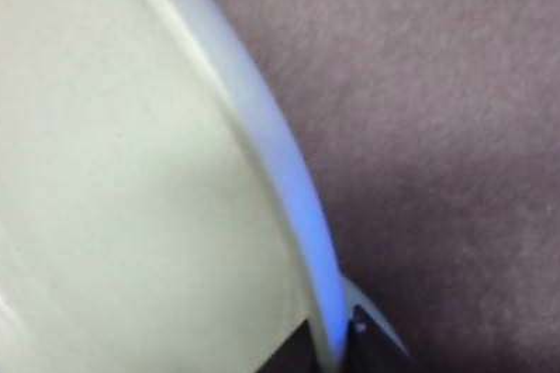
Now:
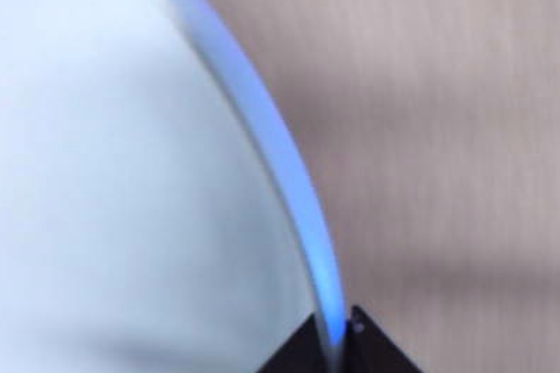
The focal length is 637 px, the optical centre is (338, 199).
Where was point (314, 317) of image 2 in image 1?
on the gripper
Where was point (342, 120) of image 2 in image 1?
out of view
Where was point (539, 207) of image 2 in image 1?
out of view
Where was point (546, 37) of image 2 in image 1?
out of view
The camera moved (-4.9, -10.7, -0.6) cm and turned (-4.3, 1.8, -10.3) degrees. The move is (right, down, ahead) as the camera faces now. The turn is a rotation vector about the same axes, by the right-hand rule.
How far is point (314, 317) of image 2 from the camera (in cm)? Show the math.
Same point in image 1: it moves with the camera, so can't triangulate
Estimated depth ≈ 12.2 cm
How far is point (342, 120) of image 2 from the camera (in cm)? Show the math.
Same point in image 1: out of view, so can't triangulate
Estimated depth ≈ 32.2 cm
